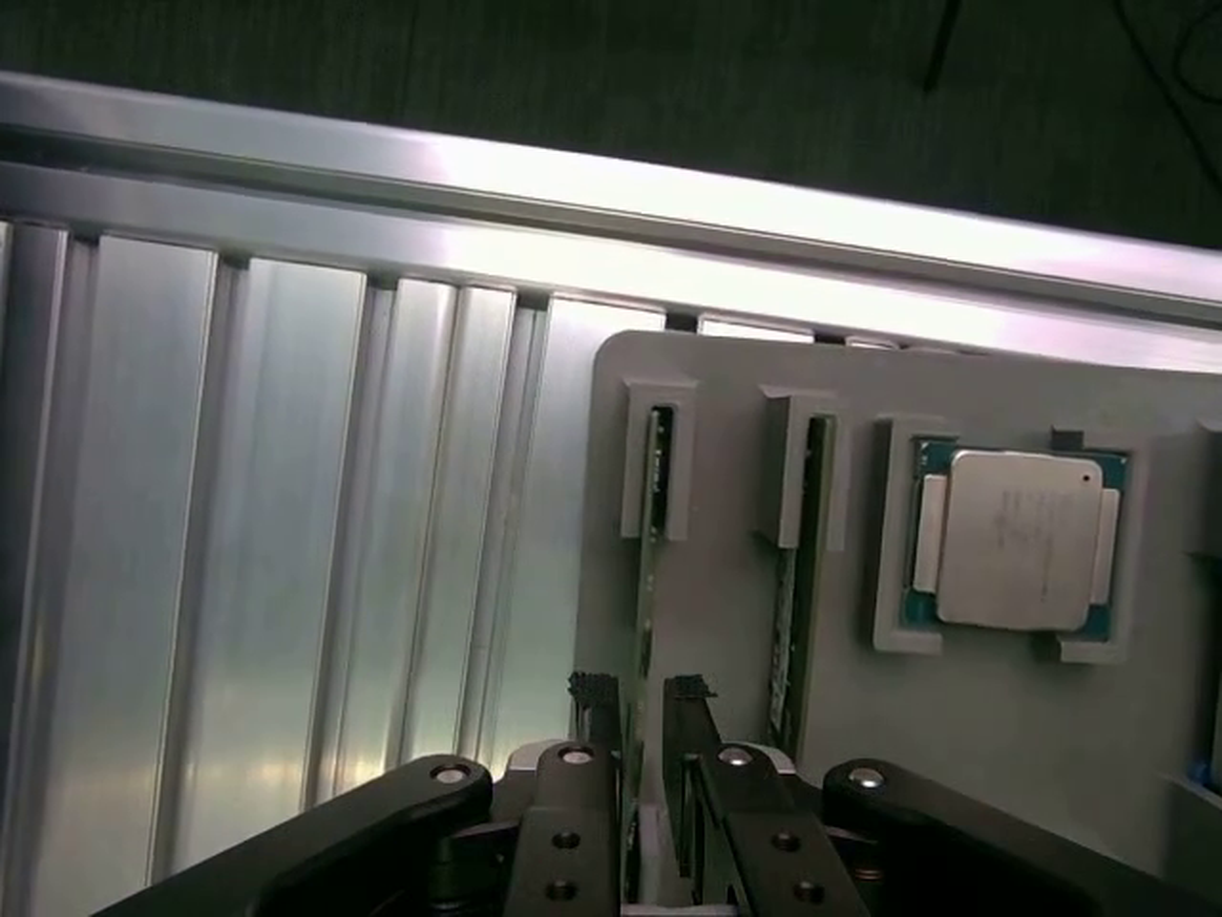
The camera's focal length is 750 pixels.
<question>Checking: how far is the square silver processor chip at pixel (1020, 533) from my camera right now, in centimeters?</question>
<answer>about 18.1cm</answer>
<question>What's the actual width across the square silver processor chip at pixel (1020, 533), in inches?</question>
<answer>about 1.5in</answer>
